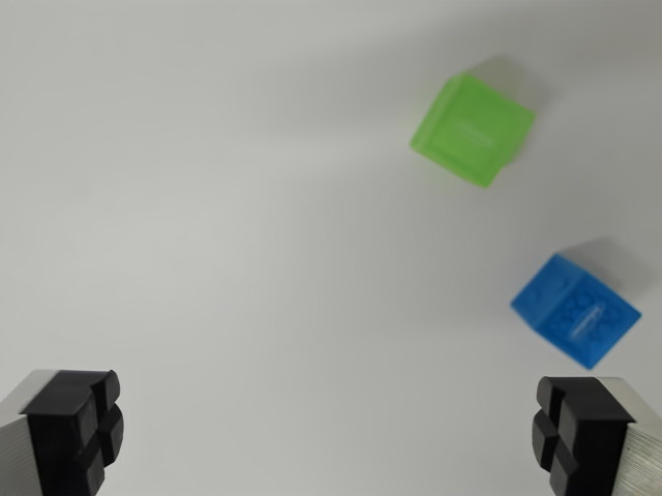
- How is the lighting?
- Soft, with faint shadows.
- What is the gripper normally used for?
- It is used for grasping and moving objects.
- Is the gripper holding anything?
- No, it's empty.
- dist the blue cube located at (576, 310) to the plain white tabletop located at (228, 226)? Reply in plain English.
- They're about 26.2 cm apart.
- depth from camera for the plain white tabletop located at (228, 226)
Reply in plain English.
- The camera is 40.9 cm from the plain white tabletop located at (228, 226).
- From this vantage point, how far off is the green cube located at (473, 130)? Reply in plain English.
- Approximately 34.1 cm.
- Along the viewing direction, how far away is the blue cube located at (576, 310)? Reply in plain English.
- The depth is 36.6 cm.
